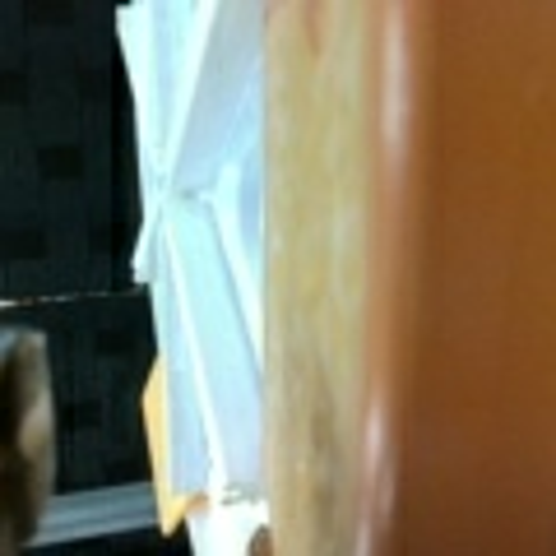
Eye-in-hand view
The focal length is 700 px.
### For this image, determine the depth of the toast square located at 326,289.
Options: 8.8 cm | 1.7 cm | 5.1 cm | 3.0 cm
5.1 cm

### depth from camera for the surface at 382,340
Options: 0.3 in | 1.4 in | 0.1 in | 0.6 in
1.4 in

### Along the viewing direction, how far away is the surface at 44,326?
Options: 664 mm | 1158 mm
664 mm

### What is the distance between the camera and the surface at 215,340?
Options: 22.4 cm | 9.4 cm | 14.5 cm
14.5 cm

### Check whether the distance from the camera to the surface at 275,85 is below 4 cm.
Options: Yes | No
No

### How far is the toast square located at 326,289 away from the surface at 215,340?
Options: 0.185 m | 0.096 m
0.096 m

